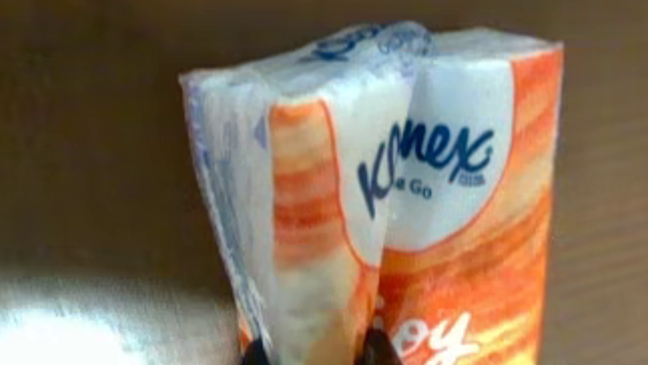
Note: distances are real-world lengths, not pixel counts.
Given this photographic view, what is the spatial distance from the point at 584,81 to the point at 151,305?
89 mm

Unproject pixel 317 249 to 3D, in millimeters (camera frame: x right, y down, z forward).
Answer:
(-1, 8, 76)

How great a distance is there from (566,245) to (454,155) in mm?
61

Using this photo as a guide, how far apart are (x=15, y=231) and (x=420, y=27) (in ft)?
0.219

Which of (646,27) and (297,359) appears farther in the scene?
(646,27)

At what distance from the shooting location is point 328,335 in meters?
0.079

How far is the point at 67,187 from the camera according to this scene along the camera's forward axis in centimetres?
9.2

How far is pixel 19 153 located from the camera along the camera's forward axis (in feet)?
0.289

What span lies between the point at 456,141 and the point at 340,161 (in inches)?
0.81

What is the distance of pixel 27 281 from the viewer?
0.094m

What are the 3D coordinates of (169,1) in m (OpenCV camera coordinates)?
(-0.022, -0.025, 0.090)

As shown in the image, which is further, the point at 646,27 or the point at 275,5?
the point at 646,27

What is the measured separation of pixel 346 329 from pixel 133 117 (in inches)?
1.68

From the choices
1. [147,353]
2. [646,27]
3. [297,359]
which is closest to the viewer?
[297,359]

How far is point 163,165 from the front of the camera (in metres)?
0.097

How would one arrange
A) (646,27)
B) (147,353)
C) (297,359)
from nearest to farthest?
(297,359), (147,353), (646,27)

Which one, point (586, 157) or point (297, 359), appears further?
point (586, 157)

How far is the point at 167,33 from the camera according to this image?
0.091 m

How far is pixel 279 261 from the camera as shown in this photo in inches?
3.03

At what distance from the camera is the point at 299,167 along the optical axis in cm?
7.3

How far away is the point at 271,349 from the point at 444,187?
32 mm

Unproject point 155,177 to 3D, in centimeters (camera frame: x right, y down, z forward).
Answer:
(-2.5, -0.1, 9.7)

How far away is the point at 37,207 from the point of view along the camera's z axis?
9.2 cm
